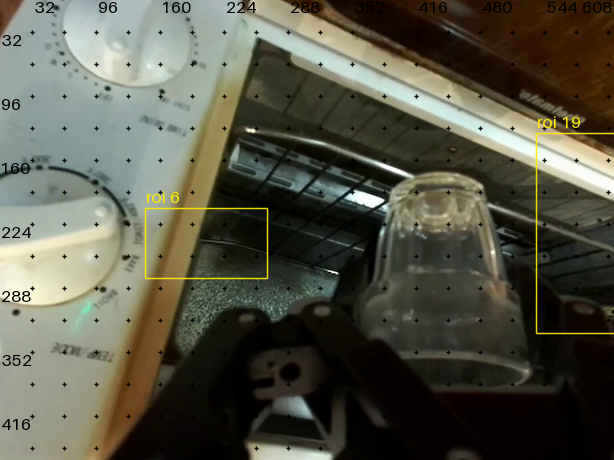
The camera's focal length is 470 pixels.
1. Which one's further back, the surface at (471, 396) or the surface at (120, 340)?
surface at (120, 340)
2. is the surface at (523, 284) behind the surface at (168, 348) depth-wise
no
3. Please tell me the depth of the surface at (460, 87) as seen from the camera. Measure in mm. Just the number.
205
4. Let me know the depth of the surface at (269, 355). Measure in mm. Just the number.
109
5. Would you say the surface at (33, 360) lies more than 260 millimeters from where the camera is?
no
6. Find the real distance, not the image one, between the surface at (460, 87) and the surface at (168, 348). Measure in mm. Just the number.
161
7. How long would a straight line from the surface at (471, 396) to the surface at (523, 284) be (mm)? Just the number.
61
